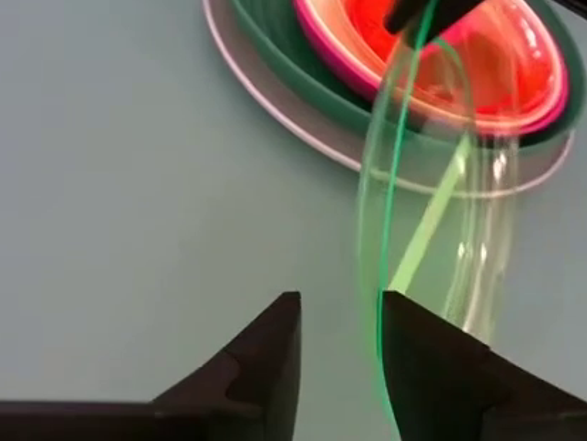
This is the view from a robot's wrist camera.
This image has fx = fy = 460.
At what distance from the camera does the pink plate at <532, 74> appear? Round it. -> 29 centimeters or so.
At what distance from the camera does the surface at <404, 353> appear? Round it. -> 9 centimeters or so.
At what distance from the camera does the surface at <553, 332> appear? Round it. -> 24 centimeters or so.
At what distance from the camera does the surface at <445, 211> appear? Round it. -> 25 centimeters or so.
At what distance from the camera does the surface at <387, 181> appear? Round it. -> 24 centimeters or so.
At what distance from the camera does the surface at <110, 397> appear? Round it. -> 17 centimeters or so.
